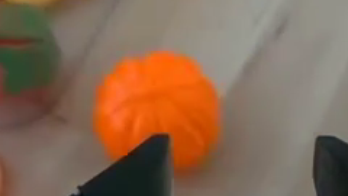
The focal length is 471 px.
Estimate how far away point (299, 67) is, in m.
0.231
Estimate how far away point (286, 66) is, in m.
0.230
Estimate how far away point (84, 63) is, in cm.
23.0
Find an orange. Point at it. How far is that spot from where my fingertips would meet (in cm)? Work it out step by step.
Where the fingertips would meet: pixel (245, 154), depth ≈ 11.0 cm
Orange: pixel (155, 109), depth ≈ 18.0 cm
Ahead = object depth − fingertip depth = 18.0 − 11.0 = 7.0 cm
Right of the fingertips ≈ -2.7 cm
Down from the fingertips ≈ -0.5 cm
Distance = √(ahead² + right² + down²) = √(7.0² + (-2.7)² + (-0.5)²) = 7.5 cm
